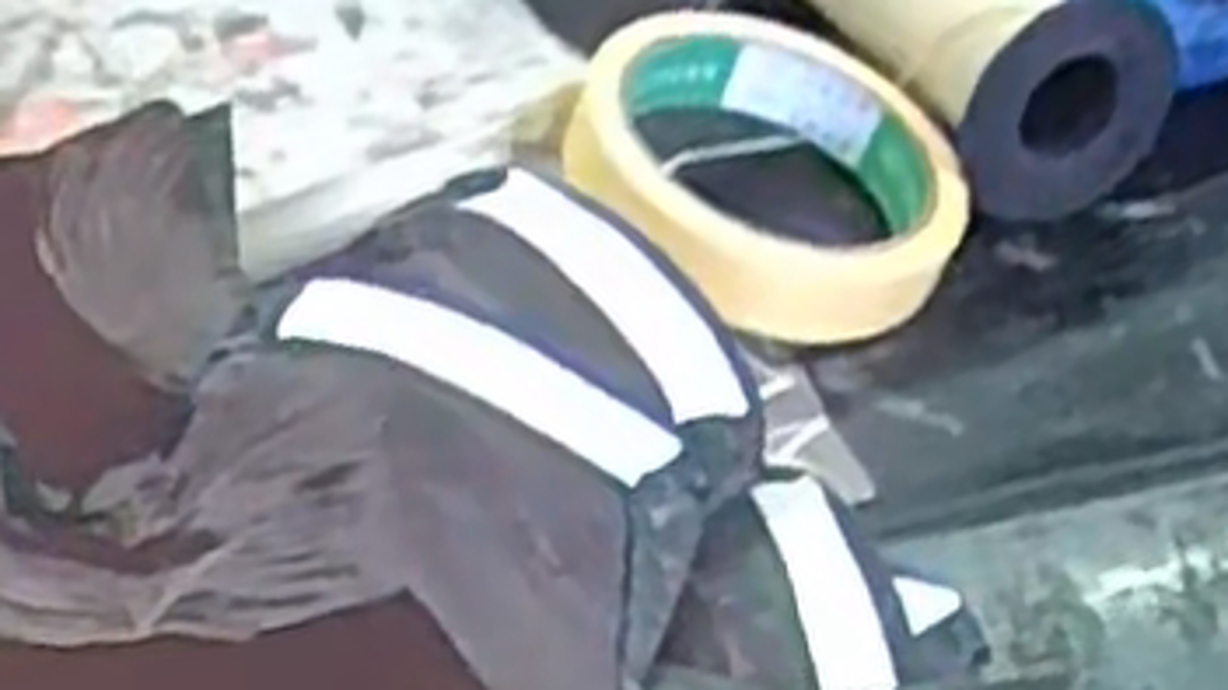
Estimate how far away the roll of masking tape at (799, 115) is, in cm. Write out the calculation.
Opposite edges: (611, 35), (920, 314)
Physical size ≈ 9.8 cm
Size in pixels = sqrt((920 - 611)^2 + (314 - 35)^2) = 416 px
Focal length ≈ 2170 px
Depth = focal length * physical size / size in pixels = 2170 * 9.8 / 416 = 51.1 cm
